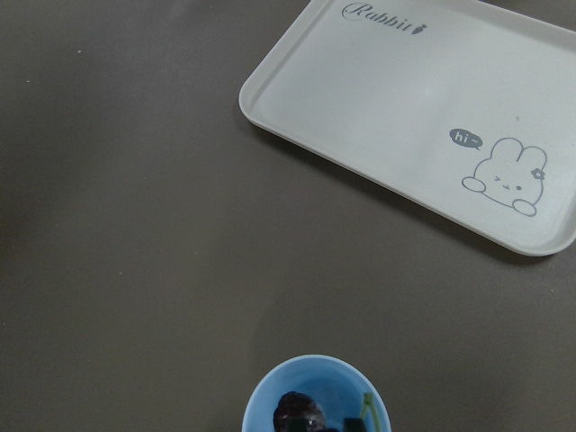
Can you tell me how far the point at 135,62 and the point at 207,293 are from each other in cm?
27.3

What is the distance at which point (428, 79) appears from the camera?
0.39 m

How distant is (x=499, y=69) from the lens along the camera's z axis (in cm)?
38.2

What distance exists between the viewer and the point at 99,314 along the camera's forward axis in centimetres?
33.9

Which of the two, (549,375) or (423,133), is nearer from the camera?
(549,375)

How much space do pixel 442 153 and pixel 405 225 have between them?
0.243 feet

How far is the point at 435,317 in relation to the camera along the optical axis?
0.30 metres

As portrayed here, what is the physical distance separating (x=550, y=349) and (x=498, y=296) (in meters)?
0.05

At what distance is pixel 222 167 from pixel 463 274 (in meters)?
0.22

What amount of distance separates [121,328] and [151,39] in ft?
1.02

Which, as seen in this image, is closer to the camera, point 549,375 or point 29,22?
point 549,375

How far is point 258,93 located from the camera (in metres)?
0.41

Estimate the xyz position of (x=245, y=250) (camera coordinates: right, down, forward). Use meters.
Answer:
(-0.036, 0.030, 0.345)

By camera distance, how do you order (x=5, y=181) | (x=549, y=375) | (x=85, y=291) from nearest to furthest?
(x=549, y=375), (x=85, y=291), (x=5, y=181)

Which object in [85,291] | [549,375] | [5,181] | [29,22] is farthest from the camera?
[29,22]

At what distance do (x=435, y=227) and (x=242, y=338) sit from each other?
17.4 cm

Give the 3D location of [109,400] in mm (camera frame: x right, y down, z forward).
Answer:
(-135, 139, 312)

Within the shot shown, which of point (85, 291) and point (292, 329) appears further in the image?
point (85, 291)

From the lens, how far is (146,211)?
37.2 centimetres

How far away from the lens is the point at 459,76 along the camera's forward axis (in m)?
0.38

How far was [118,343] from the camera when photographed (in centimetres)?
32.8

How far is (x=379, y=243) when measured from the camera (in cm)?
33.3

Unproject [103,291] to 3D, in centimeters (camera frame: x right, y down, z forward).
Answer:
(-15.5, 6.4, 34.7)
